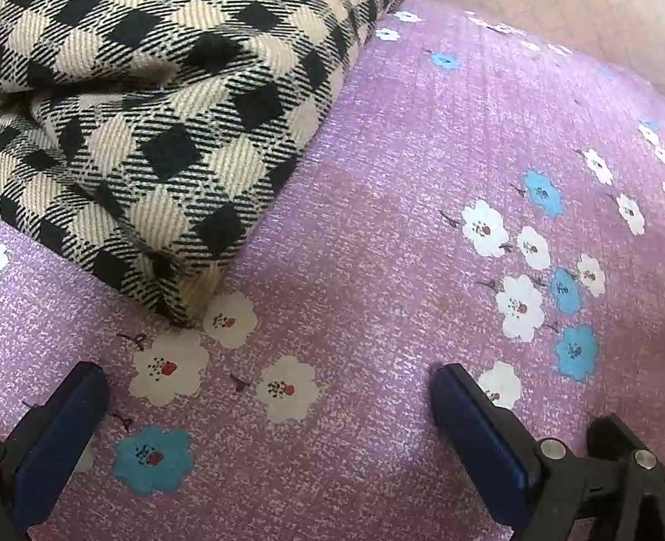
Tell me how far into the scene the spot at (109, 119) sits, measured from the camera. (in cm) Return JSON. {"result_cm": 8.9}
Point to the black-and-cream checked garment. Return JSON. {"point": [174, 69]}
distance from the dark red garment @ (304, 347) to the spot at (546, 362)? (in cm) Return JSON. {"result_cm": null}
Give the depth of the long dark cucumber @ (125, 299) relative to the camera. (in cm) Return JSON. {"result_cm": null}
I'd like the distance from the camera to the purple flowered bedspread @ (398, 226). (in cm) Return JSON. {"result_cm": 14.7}
